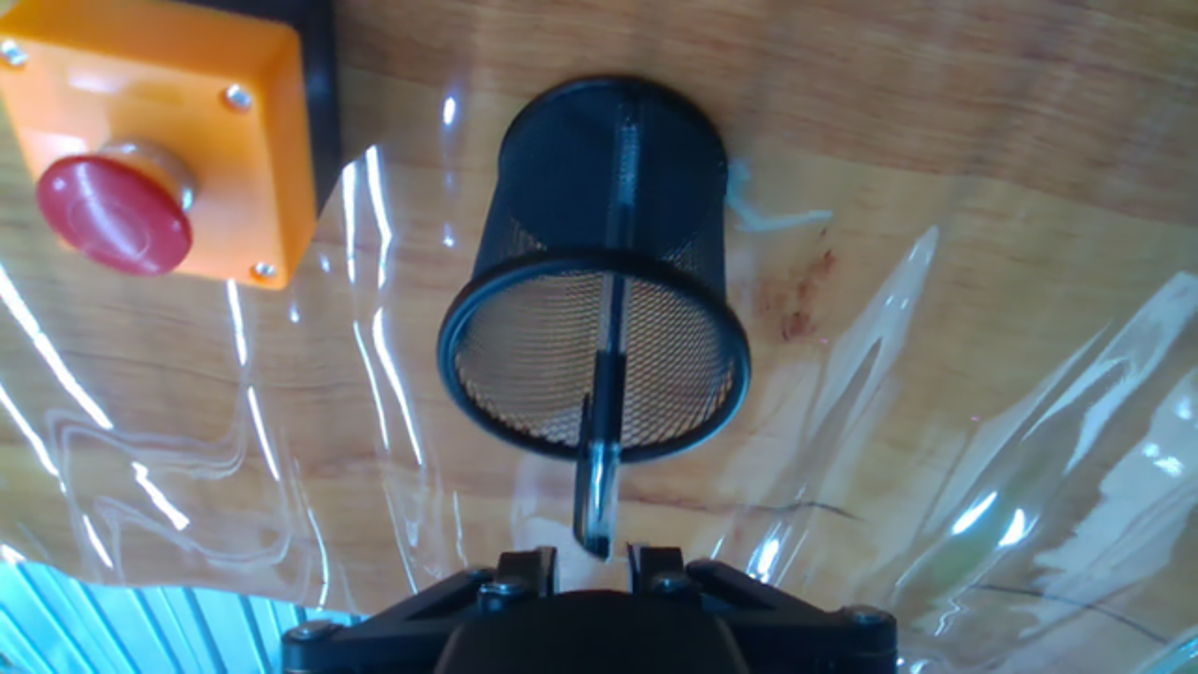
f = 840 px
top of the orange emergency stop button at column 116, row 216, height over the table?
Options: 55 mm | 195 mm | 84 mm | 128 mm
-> 84 mm
